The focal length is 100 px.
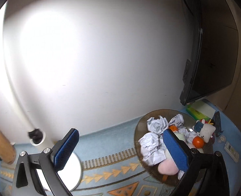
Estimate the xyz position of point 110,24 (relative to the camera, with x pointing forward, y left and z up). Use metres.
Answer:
(0.159, 0.021, 0.144)

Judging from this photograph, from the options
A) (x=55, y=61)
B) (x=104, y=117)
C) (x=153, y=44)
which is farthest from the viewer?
(x=104, y=117)

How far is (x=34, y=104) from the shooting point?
0.593 feet

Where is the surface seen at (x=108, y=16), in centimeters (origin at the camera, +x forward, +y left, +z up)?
(14.8, 2.4, 15.7)

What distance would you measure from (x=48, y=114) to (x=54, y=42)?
17.2 centimetres

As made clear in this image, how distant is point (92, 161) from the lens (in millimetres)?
227

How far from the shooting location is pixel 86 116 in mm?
258

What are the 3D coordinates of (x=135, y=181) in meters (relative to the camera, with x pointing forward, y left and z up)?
(0.185, -0.036, -0.206)

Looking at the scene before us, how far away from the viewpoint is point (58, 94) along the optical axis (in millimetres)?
197

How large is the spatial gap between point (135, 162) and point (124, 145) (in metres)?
0.06

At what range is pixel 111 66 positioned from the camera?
0.21 m

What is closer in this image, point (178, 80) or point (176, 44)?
point (176, 44)

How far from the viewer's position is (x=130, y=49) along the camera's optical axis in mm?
202

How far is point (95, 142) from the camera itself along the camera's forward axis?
0.28m

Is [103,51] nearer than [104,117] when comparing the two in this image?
Yes

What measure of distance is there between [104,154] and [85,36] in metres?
0.29

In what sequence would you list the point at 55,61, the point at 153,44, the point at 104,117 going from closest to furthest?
the point at 55,61 → the point at 153,44 → the point at 104,117

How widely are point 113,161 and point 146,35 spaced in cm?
32.7

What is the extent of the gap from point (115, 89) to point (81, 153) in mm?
206

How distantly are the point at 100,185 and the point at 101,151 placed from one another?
0.10 metres

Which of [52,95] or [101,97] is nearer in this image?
[52,95]

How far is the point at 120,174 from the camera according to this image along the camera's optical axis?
0.20 m

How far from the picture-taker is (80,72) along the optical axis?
0.19 m
